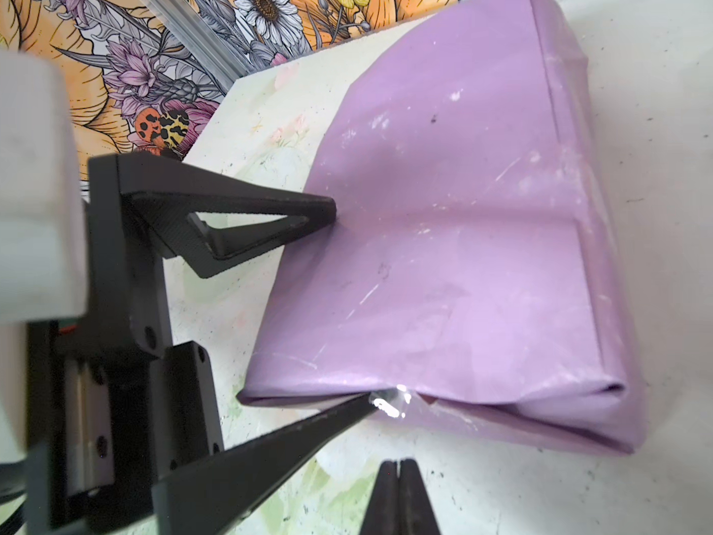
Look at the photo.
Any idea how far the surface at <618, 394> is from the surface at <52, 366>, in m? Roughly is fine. 0.15 metres
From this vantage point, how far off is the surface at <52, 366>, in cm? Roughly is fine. 11 centimetres
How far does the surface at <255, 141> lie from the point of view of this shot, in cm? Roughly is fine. 49 centimetres
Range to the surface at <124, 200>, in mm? 132 millimetres
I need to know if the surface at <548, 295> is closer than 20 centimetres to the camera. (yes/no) yes
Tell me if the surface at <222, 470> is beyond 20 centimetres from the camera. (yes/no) no
